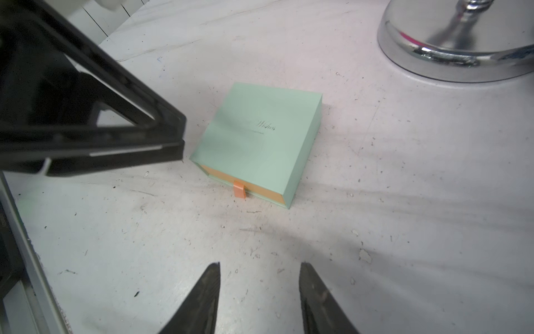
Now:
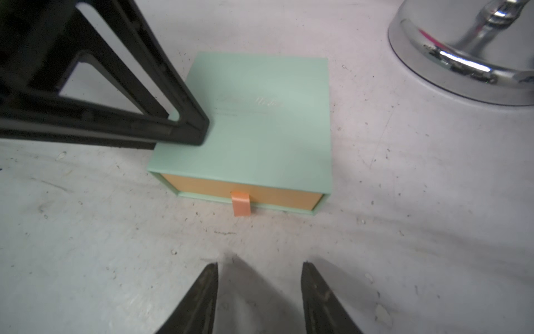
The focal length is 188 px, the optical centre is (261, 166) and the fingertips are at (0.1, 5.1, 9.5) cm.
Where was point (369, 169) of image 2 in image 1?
[357, 155]
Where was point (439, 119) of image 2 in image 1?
[422, 105]
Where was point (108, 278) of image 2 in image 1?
[186, 245]
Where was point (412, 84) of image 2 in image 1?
[398, 77]
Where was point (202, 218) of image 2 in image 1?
[238, 203]
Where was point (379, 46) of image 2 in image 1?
[368, 48]
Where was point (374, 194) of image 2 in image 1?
[361, 174]
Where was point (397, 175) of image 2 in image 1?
[380, 157]
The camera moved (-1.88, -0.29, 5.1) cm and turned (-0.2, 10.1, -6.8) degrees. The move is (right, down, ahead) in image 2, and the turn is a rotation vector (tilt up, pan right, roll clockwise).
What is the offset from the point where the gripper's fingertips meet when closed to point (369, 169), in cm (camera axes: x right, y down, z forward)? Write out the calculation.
Same point in image 1: (357, 155)
Lens distortion: small
Corrected for the turn = (357, 155) rotated by (0.2, -10.1, 6.8) degrees = (319, 164)
Disparity in x = 319 − 369 = -50 px
Pixels from centre = 319 − 261 = 58 px
Depth = (focal length × move right − pixels from centre × move ahead) ÷ disparity = (188 × (-1.88) − 58 × 5.1) ÷ (-50) = (-353.44 − 295.8) ÷ (-50) = -649.24 ÷ (-50) = 13.0 cm
Right of the camera = (x − centre x) × depth ÷ focal length = (369 − 261) × 13.0 ÷ 188 = 7.5 cm
Down from the camera = (y − centre y) × depth ÷ focal length = (169 − 166) × 13.0 ÷ 188 = 0.2 cm
From the fingertips = (right, down, depth) − fingertips = (7.5, 0.2, 13.0) − (0.1, 5.1, 9.5) = (7.4, -4.9, 3.5) cm
Would the fingertips close on that exact spot? no
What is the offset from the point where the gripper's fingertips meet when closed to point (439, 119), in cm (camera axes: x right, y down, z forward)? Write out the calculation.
Same point in image 1: (422, 105)
Lens distortion: small
Corrected for the turn = (422, 105) rotated by (0.2, -10.1, 6.8) degrees = (377, 127)
Disparity in x = 377 − 439 = -62 px
Pixels from centre = 377 − 261 = 116 px
Depth = (focal length × move right − pixels from centre × move ahead) ÷ disparity = (188 × (-1.88) − 116 × 5.1) ÷ (-62) = (-353.44 − 591.6) ÷ (-62) = -945.04 ÷ (-62) = 15.2 cm
Right of the camera ≈ 14.5 cm
Down from the camera ≈ -3.6 cm
From the fingertips = (right, down, depth) − fingertips = (14.5, -3.6, 15.2) − (0.1, 5.1, 9.5) = (14.4, -8.7, 5.7) cm
Would the fingertips close on that exact spot? no
